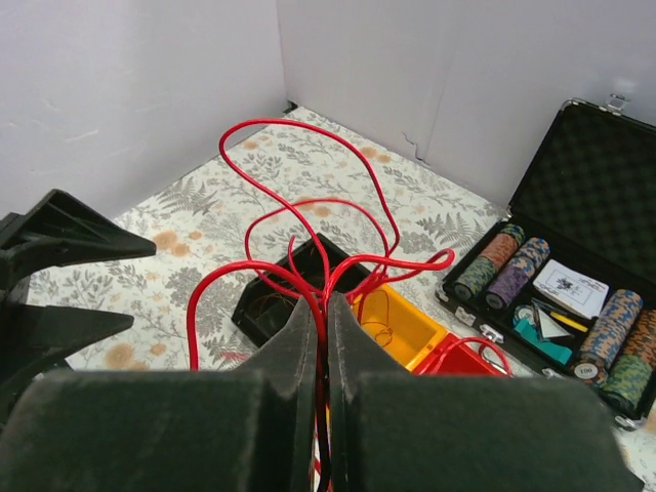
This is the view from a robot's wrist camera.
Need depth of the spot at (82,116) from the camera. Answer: 66.8cm.
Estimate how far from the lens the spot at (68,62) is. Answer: 61.2cm.
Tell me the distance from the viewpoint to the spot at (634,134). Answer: 53.4cm.
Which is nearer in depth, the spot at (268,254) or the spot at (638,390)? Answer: The spot at (638,390).
